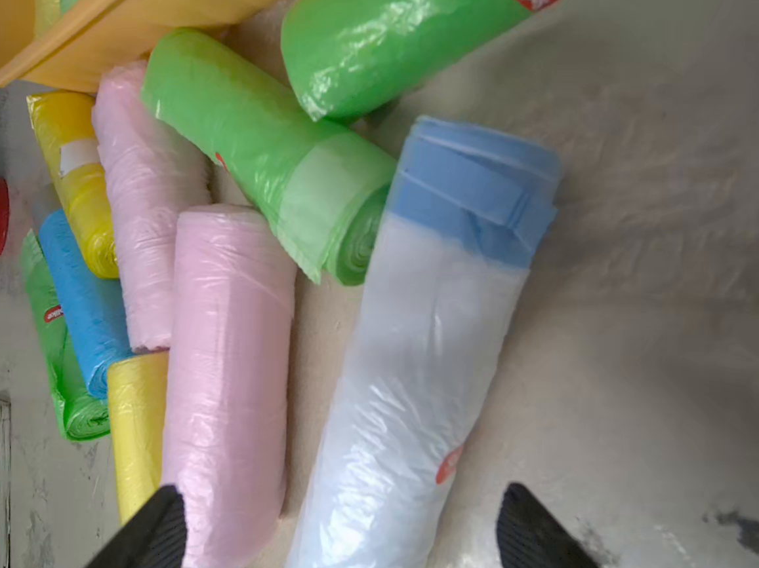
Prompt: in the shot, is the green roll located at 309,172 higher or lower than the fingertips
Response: higher

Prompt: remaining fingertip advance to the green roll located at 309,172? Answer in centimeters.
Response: 8.4

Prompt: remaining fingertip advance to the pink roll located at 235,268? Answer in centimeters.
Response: 9.1

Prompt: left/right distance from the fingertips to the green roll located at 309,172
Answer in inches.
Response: left by 0.4

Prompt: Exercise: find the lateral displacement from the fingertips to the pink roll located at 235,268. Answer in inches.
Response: left by 1.6

